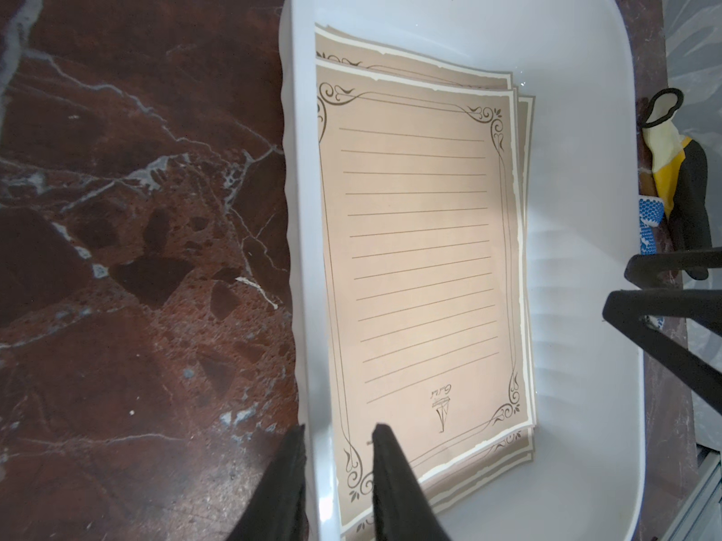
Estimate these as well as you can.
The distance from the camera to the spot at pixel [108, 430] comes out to 5.0 in.
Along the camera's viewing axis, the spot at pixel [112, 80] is 5.0 in out.
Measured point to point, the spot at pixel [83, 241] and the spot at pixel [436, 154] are 8.2 in apart.
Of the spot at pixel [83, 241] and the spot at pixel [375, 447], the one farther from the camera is the spot at pixel [83, 241].
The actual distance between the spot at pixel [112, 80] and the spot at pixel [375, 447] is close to 6.9 in.
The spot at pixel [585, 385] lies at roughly 9.8 in from the camera.
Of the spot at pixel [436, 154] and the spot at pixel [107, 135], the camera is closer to the spot at pixel [107, 135].
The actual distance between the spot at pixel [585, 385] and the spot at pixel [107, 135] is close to 13.4 in.
